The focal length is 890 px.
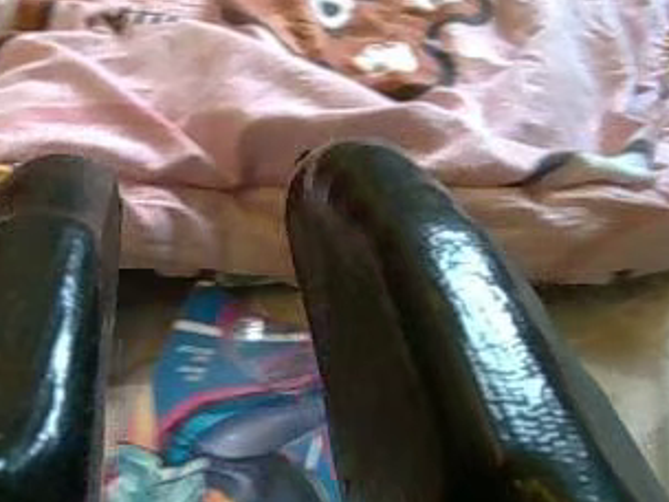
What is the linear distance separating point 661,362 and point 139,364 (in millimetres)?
231

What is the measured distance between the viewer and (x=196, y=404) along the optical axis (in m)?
0.36

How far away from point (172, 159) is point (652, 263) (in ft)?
0.76

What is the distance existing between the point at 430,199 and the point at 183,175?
326mm

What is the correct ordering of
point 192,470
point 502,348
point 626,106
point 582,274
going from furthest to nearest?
point 626,106 → point 582,274 → point 192,470 → point 502,348

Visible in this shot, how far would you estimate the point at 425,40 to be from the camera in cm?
58.9

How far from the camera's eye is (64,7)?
18.67 inches

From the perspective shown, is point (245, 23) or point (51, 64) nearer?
point (51, 64)

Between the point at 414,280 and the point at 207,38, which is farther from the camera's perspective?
the point at 207,38

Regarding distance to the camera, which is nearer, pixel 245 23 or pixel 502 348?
pixel 502 348

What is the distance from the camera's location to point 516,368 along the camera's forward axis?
6.5 centimetres

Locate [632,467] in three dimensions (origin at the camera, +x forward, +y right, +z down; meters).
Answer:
(0.070, 0.022, 0.016)

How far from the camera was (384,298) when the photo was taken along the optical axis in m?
0.07

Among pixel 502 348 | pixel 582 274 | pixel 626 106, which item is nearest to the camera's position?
pixel 502 348

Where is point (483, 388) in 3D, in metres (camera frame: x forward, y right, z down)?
(0.064, 0.010, 0.009)

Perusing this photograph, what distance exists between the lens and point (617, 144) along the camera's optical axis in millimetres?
501

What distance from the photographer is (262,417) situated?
0.36 metres

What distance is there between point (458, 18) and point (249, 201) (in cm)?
27.0

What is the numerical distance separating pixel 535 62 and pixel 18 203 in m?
0.53

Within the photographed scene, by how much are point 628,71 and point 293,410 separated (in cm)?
32.6

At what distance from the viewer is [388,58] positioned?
0.57 m

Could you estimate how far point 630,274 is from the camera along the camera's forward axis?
1.457ft

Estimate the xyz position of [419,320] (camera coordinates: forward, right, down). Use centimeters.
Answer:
(6.7, 0.6, 0.5)
